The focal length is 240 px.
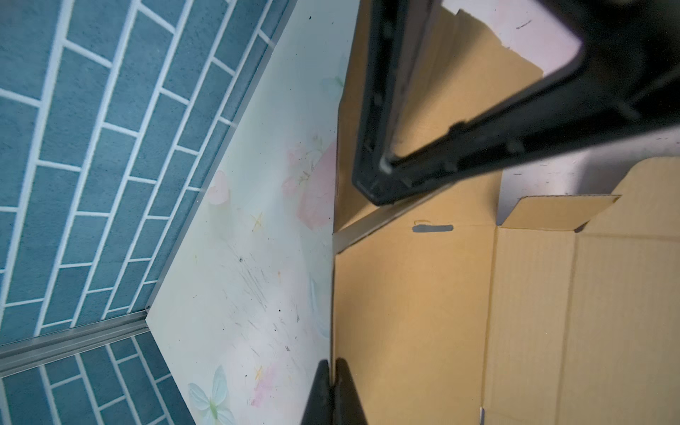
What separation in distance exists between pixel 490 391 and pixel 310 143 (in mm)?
289

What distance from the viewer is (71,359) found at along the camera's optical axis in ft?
1.34

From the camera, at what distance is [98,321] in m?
0.45

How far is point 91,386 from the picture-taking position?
40.9 cm

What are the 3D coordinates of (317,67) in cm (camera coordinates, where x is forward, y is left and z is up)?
(28.7, 1.8, 18.0)

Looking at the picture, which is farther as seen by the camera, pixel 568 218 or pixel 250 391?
pixel 250 391

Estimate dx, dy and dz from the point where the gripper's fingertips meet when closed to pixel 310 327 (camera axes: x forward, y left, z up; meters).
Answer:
(0.194, 0.027, -0.063)

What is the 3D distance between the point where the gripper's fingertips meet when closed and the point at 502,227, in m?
0.18

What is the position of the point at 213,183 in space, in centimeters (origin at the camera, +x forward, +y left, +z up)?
(37.7, 18.8, 6.6)

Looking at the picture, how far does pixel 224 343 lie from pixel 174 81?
0.34 meters

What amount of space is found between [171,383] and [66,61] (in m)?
0.49

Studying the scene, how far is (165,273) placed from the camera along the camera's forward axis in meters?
0.47

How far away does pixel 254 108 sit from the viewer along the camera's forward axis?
13.22 inches

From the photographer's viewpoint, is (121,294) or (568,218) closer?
(568,218)

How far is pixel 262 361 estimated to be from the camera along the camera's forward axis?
0.33m

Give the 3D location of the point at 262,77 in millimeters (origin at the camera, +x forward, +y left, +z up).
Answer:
(327, 96, 194)

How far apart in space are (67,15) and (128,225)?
9.84 inches

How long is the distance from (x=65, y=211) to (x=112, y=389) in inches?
12.45

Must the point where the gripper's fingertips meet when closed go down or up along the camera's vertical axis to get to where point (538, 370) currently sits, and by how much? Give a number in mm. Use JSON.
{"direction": "down", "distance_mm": 52}

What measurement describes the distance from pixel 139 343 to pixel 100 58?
47.6 centimetres

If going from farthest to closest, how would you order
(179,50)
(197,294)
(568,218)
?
(197,294) → (179,50) → (568,218)

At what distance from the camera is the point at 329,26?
0.28m

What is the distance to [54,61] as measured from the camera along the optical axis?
219 mm

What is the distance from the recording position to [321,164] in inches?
11.17

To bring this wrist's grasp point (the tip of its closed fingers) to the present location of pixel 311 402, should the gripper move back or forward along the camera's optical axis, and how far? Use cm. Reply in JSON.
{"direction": "back", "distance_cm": 2.5}

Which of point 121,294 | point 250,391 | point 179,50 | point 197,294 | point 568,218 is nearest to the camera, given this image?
point 568,218

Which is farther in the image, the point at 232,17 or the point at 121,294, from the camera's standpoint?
the point at 121,294
